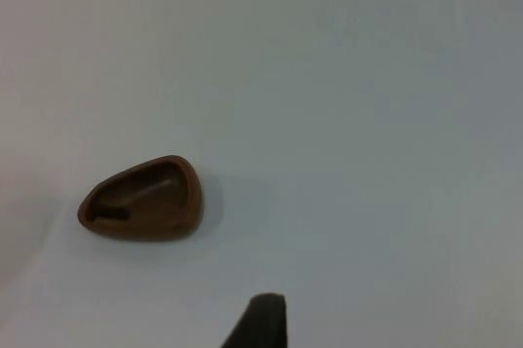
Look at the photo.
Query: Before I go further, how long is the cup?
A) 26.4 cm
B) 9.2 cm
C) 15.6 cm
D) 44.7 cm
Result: B
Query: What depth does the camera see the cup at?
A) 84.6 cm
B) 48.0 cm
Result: B
